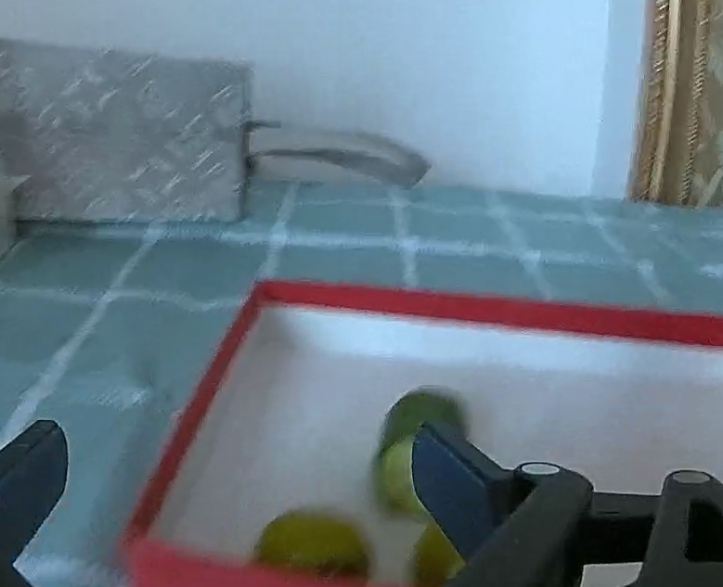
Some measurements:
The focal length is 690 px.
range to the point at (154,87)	46.4cm
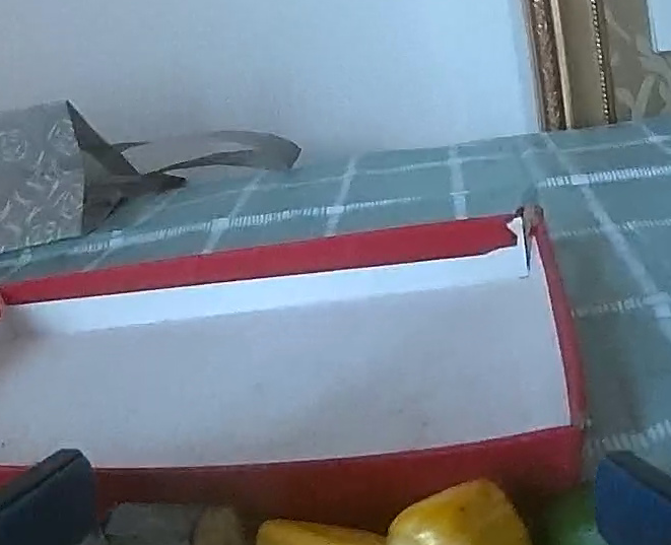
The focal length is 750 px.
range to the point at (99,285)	43.3cm
